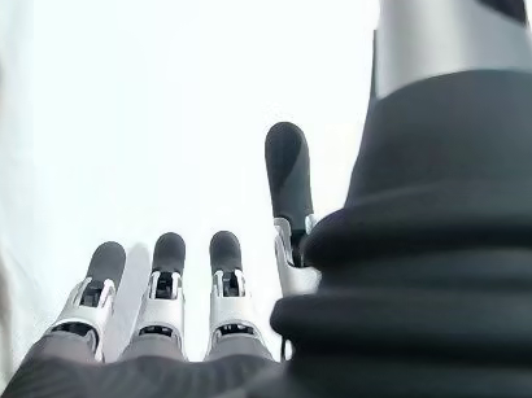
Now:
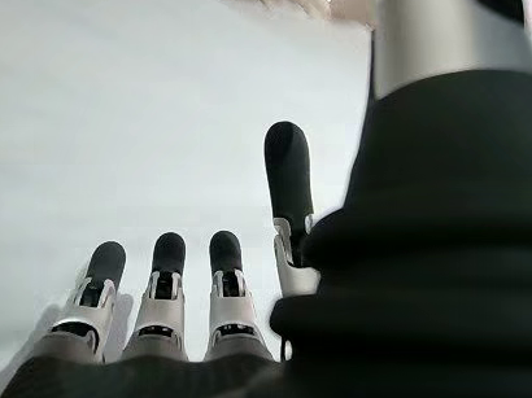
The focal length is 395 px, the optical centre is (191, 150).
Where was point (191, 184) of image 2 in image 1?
[125, 86]
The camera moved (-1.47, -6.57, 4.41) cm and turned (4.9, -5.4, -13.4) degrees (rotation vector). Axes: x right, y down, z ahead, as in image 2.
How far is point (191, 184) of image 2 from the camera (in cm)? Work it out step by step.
Match in image 1: (125, 86)
Lens distortion: small
Corrected for the turn = (125, 86) rotated by (-4.9, 5.4, 13.4) degrees = (175, 112)
Parallax in y = 112 − 184 = -72 px
Pixels from centre = 112 − 150 = -38 px
Depth = (focal length × move down − pixels from centre × move ahead) / parallax = (395 × (-6.57) − (-38) × 4.41) / (-72) = (-2595.15 − (-167.58)) / (-72) = -2427.57 / (-72) = 33.7 cm
